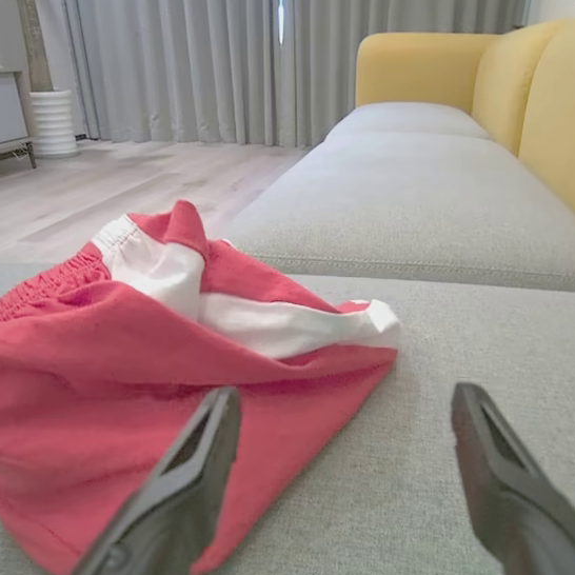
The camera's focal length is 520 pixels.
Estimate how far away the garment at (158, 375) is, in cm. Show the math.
Physical span ≈ 14.7 cm
Edges: (15, 537), (259, 262)
Span in the image = √((259 - 15)² + (537 - 262)²) = 368 px
Distance from the camera = focal length · physical span / span in the image = 520 · 14.7 / 368 = 20.8 cm
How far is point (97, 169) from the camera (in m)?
2.790
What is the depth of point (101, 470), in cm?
19.5
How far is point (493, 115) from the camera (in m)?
1.853
